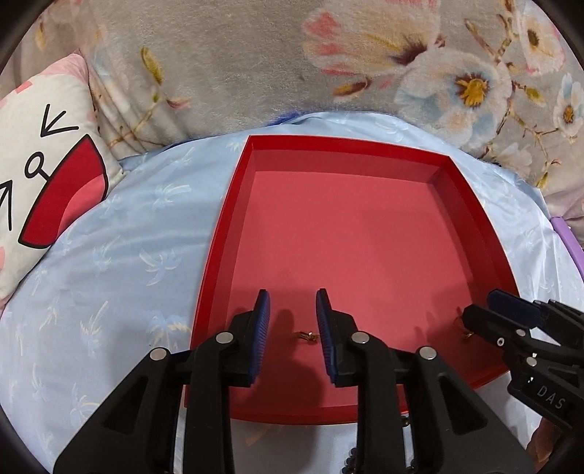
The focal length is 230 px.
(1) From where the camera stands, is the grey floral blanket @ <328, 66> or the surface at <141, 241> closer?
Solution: That would be the surface at <141, 241>.
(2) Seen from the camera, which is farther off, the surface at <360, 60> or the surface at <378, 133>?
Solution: The surface at <378, 133>.
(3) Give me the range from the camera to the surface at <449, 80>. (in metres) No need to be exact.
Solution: Looks like 0.20 m.
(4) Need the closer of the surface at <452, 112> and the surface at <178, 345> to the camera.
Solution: The surface at <178, 345> is in front.
